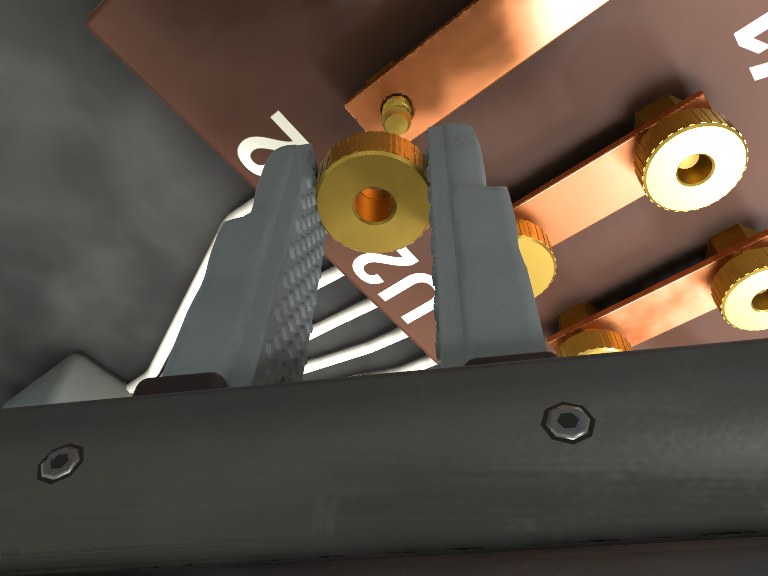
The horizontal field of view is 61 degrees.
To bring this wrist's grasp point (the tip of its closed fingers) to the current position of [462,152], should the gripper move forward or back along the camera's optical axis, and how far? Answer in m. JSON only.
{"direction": "back", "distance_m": 0.021}

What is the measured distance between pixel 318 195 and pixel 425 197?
0.02 meters

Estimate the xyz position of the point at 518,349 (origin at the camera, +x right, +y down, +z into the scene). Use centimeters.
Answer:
(1.8, 0.8, 8.5)

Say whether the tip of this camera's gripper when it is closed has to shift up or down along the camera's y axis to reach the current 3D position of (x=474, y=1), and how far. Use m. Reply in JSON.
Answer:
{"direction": "up", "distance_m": 0.044}

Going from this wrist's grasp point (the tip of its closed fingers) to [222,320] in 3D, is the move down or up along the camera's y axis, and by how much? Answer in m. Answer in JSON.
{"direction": "down", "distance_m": 0.032}

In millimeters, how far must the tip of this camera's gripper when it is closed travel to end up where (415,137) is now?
37

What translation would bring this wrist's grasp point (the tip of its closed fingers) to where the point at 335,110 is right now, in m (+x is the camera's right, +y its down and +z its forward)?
(-0.013, -0.026, 0.041)

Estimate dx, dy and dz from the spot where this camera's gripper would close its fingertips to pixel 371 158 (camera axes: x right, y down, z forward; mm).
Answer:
(-1, 0, -17)

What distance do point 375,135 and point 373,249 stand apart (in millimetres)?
26

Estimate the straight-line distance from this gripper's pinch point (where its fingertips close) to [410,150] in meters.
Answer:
0.01

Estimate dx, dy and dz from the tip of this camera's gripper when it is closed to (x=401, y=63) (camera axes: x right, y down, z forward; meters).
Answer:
(0.006, -0.032, 0.019)

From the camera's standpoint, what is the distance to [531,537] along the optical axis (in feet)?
0.17

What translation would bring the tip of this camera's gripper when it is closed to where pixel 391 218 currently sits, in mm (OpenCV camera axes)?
(3, 11, -8)

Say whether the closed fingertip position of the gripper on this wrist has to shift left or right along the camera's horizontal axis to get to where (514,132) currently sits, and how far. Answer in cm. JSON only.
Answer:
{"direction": "right", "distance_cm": 4.1}

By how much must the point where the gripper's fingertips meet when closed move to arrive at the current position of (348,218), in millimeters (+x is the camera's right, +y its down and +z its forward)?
(-6, 11, -8)

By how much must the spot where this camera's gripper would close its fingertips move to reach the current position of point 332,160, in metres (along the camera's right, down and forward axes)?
(-0.009, 0.000, -0.015)

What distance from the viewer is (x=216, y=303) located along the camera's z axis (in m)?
0.10

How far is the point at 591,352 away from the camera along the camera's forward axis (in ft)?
0.70

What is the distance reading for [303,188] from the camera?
13.2 cm

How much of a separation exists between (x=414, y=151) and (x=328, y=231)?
2.6 centimetres
